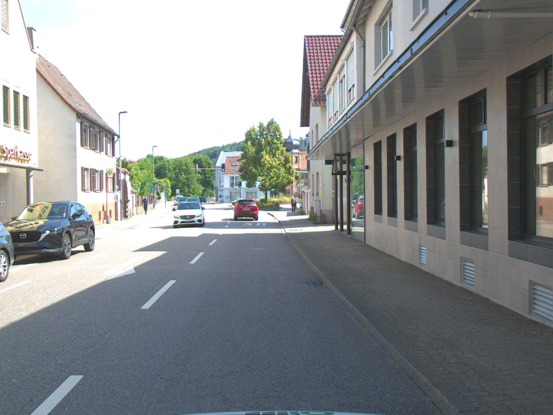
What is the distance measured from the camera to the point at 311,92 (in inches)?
1316

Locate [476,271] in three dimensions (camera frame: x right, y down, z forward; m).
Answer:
(3.02, 0.93, 8.54)

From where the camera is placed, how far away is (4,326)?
6.68m

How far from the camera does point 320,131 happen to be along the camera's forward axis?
3333 cm

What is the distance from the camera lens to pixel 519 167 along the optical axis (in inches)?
300

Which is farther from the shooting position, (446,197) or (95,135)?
(95,135)

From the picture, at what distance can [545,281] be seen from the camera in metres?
6.36

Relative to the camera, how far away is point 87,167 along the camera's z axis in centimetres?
3427

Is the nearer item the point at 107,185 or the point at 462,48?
the point at 462,48

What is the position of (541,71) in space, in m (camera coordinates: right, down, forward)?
(2.96, -1.45, 6.31)

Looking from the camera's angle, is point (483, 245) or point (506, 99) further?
point (483, 245)

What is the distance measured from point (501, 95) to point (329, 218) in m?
25.9

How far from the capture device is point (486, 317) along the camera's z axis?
6683 mm

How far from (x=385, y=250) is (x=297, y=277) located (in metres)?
4.49

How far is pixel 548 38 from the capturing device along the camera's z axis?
615 cm

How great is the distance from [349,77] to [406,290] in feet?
41.0

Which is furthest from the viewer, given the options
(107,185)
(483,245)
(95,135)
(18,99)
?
(107,185)

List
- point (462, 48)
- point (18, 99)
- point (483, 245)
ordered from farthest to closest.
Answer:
1. point (18, 99)
2. point (483, 245)
3. point (462, 48)

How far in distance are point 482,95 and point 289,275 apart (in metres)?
5.27

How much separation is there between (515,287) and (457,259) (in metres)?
2.36

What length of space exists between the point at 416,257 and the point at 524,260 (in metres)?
5.21

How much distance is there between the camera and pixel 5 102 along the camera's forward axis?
21.8 meters

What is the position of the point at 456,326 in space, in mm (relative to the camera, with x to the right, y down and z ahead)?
(2020, 1281, 6354)
